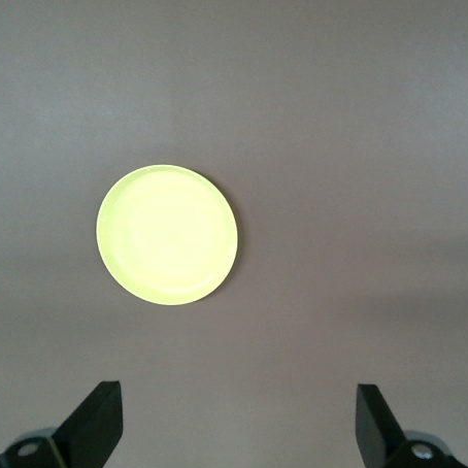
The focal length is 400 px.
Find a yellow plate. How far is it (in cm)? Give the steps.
Pixel: (167, 227)
Edges: (97, 235), (236, 235)
Span in pixels = 236 - 97 = 139 px
True span ≈ 18.4 cm
Depth = focal length × true span / span in pixels = 400 × 18.4 / 139 = 52.9 cm
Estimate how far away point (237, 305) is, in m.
0.551
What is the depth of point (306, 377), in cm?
57.0
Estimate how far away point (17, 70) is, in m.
0.498
